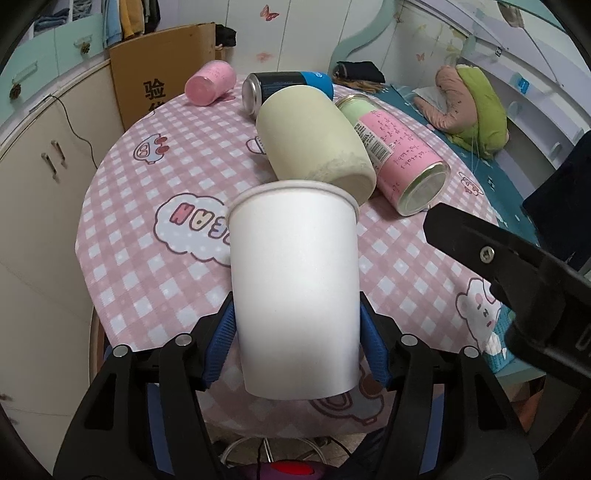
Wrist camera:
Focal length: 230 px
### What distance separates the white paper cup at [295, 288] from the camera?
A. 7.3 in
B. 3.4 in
B

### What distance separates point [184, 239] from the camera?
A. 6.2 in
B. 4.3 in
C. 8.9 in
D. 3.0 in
A

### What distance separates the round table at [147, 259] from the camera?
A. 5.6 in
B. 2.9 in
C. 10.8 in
A

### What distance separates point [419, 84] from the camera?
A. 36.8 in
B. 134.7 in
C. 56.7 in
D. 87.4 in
C

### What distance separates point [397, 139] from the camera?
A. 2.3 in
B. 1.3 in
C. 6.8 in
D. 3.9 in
C

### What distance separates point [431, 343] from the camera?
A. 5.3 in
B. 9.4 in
A

